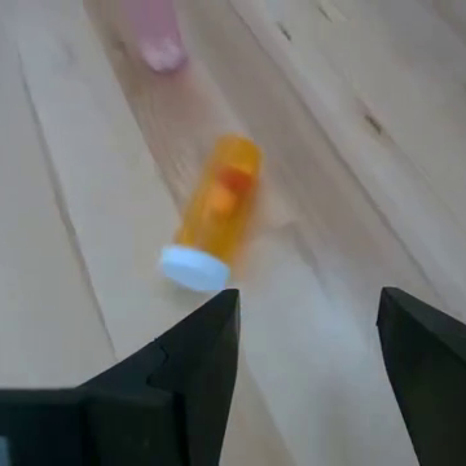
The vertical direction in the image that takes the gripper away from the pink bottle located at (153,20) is down.
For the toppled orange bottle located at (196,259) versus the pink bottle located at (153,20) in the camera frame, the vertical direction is down.
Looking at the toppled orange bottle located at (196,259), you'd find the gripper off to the right in this shot.
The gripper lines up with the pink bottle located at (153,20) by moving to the left.
